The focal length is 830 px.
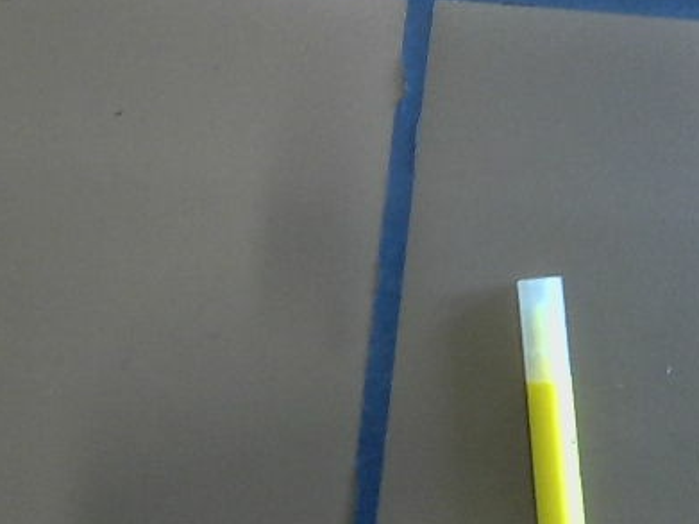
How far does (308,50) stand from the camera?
0.312 m

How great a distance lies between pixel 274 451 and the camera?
1.004 ft

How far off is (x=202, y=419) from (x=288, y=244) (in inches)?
2.79

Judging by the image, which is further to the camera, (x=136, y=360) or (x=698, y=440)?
(x=136, y=360)

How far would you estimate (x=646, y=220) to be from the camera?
0.297 meters

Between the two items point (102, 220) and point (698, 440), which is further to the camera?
point (102, 220)

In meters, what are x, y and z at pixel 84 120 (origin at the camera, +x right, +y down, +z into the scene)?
(-0.101, -0.054, 0.319)

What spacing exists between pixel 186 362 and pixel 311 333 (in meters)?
0.047

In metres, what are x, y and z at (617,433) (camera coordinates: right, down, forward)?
(0.096, 0.061, 0.295)

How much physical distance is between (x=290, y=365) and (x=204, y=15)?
0.138 m

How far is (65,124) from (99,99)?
0.016m

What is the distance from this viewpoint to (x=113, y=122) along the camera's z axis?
0.318 meters

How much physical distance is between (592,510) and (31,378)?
0.688ft

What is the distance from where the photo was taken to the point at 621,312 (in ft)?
0.973

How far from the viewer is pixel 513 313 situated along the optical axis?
0.300m

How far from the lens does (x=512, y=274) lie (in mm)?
301

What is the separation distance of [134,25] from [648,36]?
19.6cm

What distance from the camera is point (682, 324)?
0.966 ft

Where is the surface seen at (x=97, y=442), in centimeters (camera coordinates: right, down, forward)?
(-9.2, 6.6, 31.3)

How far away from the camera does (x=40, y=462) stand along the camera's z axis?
0.314m

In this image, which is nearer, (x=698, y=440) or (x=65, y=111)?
(x=698, y=440)
